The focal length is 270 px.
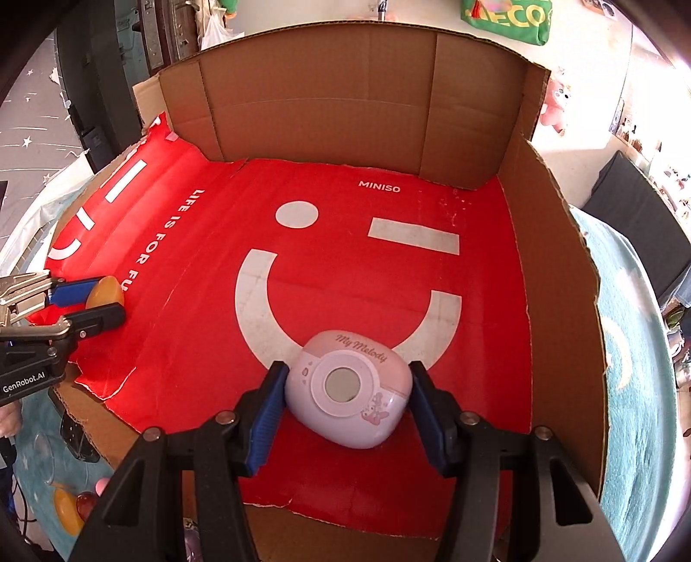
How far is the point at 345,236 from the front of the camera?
175 millimetres

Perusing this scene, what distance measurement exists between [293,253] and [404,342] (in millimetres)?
88

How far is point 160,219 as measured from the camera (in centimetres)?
19.5

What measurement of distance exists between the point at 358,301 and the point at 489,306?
0.076m

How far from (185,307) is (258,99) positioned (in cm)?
18.8

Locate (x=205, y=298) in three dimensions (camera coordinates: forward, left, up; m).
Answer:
(0.147, 0.086, 0.001)

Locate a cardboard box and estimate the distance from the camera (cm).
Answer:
(358,108), 17.0 cm

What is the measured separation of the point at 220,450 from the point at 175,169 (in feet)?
0.916

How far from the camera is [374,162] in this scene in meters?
0.210

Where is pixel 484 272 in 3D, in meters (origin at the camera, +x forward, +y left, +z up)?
(0.152, -0.088, 0.018)

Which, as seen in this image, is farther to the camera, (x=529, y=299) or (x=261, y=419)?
(x=529, y=299)

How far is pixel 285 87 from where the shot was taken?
0.164 metres

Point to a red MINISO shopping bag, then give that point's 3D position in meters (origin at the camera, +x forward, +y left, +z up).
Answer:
(345, 268), at (0.161, 0.000, 0.019)

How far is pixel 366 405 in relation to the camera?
0.299 feet

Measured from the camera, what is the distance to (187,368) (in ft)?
0.403

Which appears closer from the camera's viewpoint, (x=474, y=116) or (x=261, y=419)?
(x=261, y=419)

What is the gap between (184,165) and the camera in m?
0.221

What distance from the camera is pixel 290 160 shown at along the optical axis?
0.229 m

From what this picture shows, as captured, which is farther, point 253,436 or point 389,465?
point 389,465
